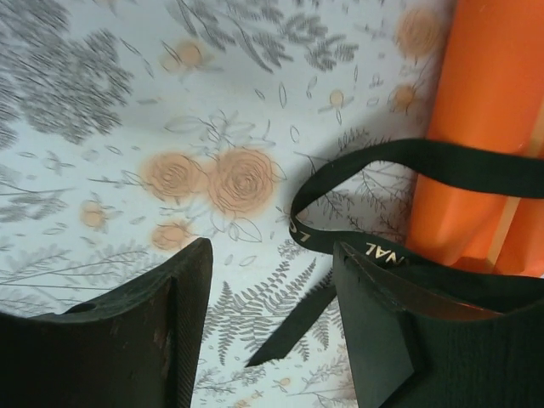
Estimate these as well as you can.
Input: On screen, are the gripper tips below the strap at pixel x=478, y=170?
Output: yes
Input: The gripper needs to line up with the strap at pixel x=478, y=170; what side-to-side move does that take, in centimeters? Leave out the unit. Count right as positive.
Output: 12.0
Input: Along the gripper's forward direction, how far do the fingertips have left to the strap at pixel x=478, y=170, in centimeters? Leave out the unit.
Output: 5.9
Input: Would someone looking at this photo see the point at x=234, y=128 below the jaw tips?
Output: no
